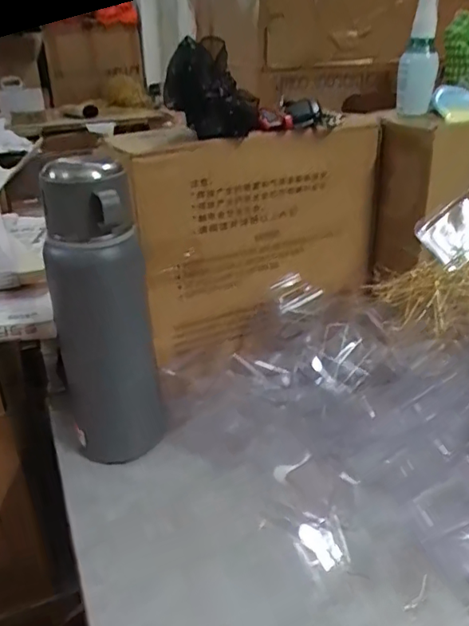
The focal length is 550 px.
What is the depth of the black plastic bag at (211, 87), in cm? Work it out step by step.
Edges: (209, 36), (209, 138)
True size ≈ 9.8 cm
Size in pixels = 138 - 36 = 102 px
Depth = focal length × true size / size in pixels = 550 × 9.8 / 102 = 52.8 cm
